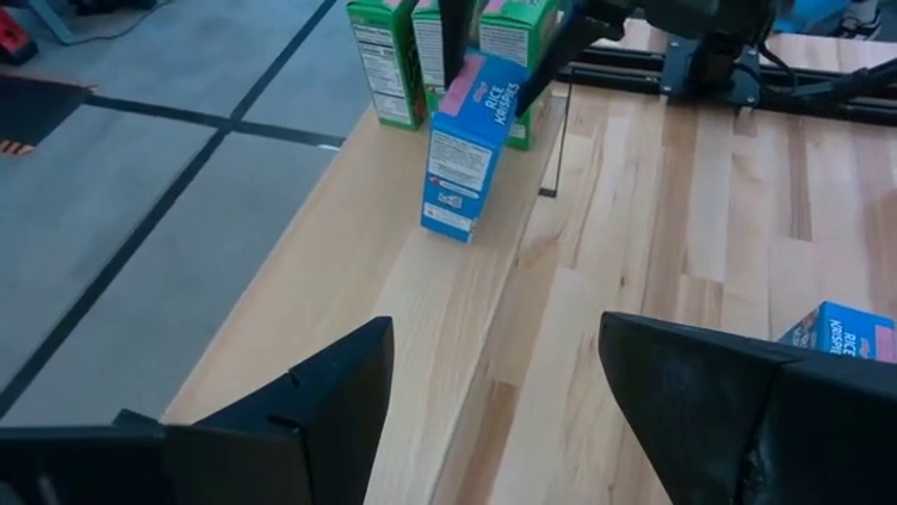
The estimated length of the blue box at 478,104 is 134 mm.
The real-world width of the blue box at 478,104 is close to 44 mm.
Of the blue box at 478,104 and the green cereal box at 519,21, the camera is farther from the green cereal box.
